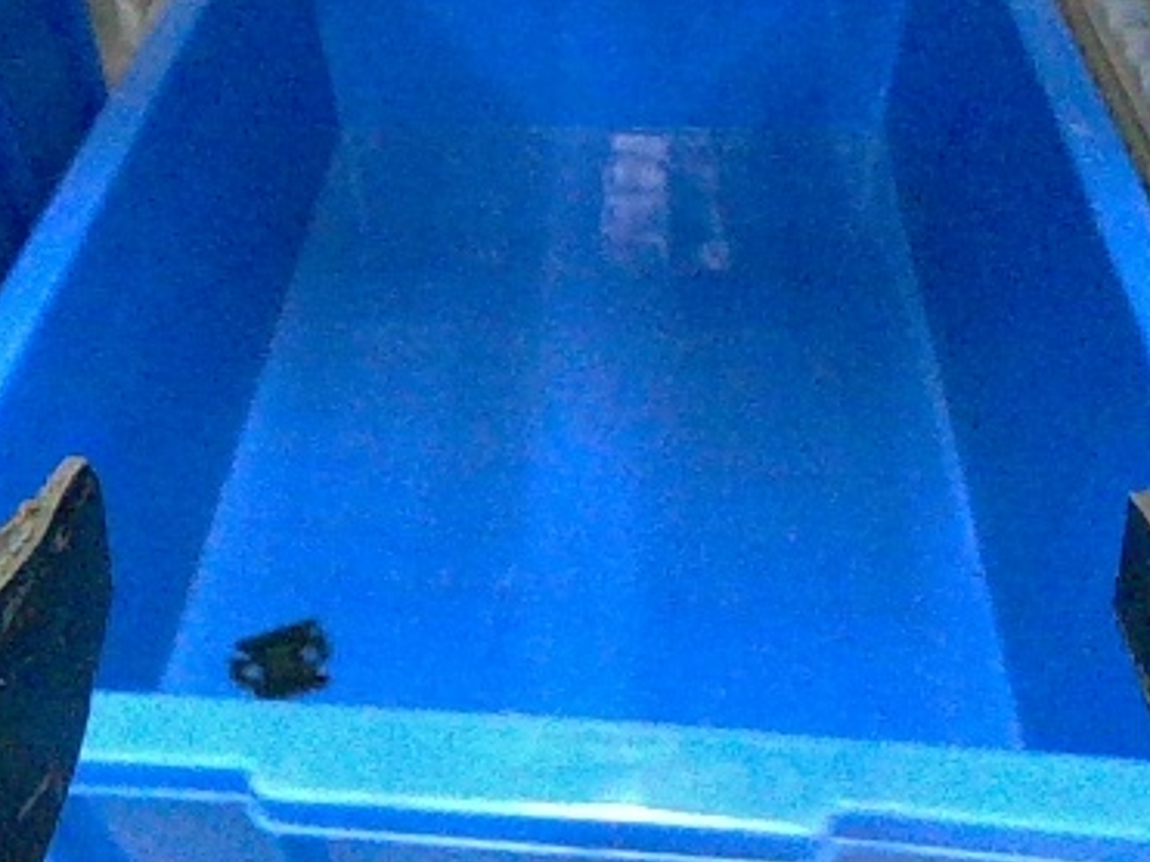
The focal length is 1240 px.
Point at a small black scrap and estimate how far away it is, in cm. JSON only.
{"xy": [277, 665], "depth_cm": 46.1}
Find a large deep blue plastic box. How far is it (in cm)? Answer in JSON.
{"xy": [596, 277], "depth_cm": 63.6}
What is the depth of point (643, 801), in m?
0.242
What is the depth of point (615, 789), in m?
0.245
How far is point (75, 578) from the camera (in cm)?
9.4
